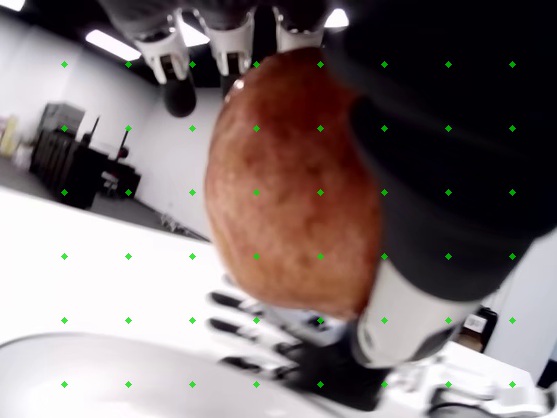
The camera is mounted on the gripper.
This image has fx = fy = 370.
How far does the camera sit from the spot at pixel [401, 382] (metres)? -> approximately 0.181 meters
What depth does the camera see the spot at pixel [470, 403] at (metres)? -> approximately 0.151 meters
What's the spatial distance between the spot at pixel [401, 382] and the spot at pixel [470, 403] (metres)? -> approximately 0.046 meters
